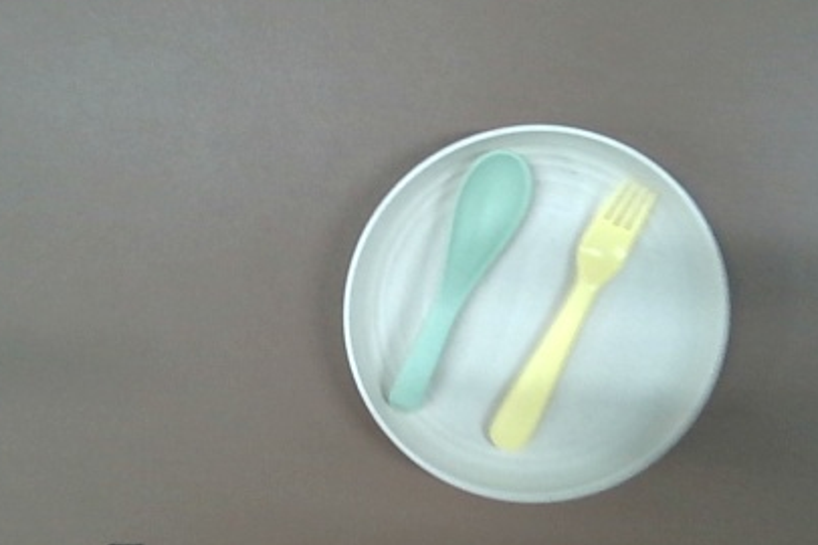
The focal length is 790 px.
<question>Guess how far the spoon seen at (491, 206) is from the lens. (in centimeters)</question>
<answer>Approximately 40.8 cm.</answer>
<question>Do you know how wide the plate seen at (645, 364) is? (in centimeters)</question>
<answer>Just about 20.3 cm.</answer>
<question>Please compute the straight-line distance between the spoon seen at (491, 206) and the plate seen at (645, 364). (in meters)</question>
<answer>roughly 0.122 m</answer>
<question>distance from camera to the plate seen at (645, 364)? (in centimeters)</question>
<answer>Looks like 43.0 cm.</answer>
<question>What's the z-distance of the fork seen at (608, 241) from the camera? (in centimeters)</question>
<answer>Looks like 41.7 cm.</answer>
